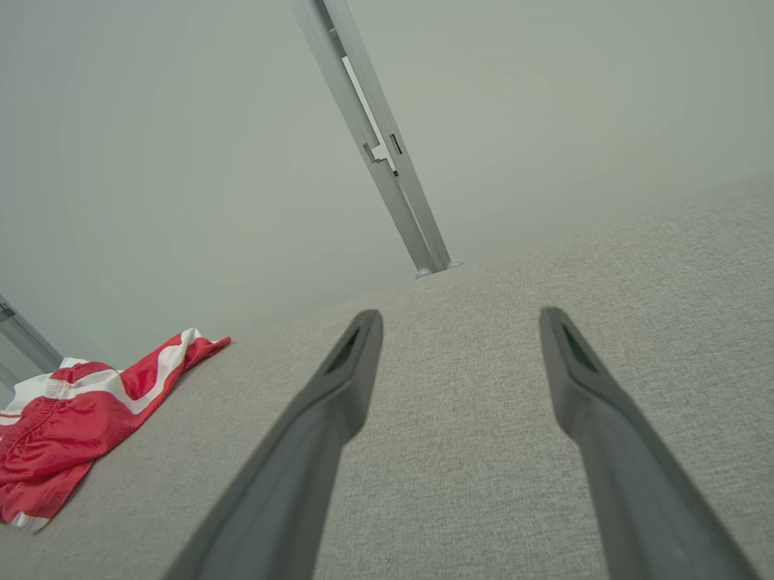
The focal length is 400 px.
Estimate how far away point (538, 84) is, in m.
0.63
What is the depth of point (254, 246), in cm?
81.5
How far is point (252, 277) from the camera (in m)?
0.85
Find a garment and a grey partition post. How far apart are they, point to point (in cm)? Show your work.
Garment: at (79, 408), depth ≈ 40.5 cm
Grey partition post: at (416, 234), depth ≈ 78.5 cm
Difference across the image ≈ 40.4 cm
Depth difference = 78.5 - 40.5 = 38.0 cm
Total distance = √(difference across the image² + depth difference²) = √(40.4² + 38.0²) = 55.5 cm
